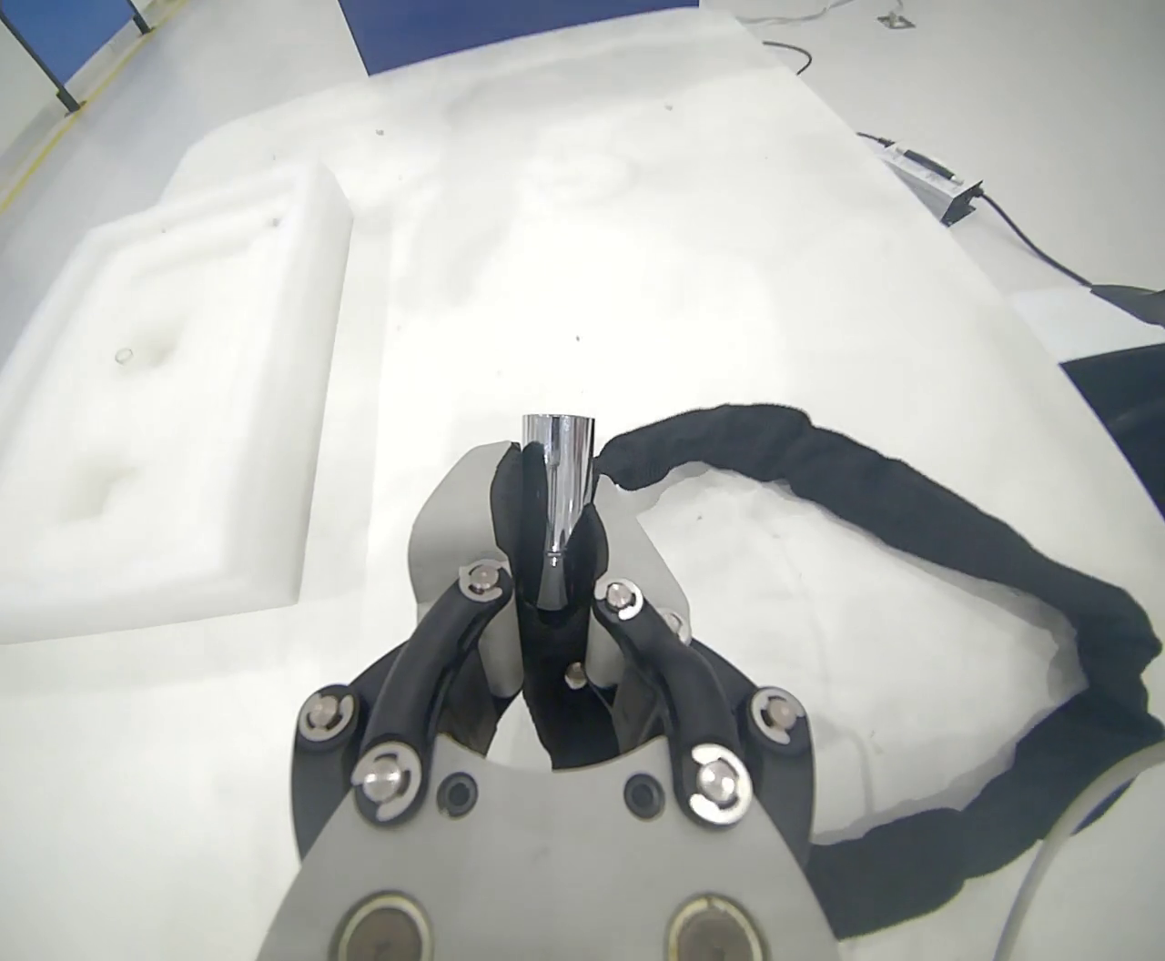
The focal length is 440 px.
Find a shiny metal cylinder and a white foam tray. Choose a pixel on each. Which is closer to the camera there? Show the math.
Shiny metal cylinder: at (564, 439), depth ≈ 10.9 cm
White foam tray: at (164, 389), depth ≈ 22.8 cm
Comparison: 10.9 < 22.8
Closer to the camera: shiny metal cylinder
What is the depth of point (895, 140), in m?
1.244
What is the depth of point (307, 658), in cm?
18.5
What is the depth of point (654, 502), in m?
0.195
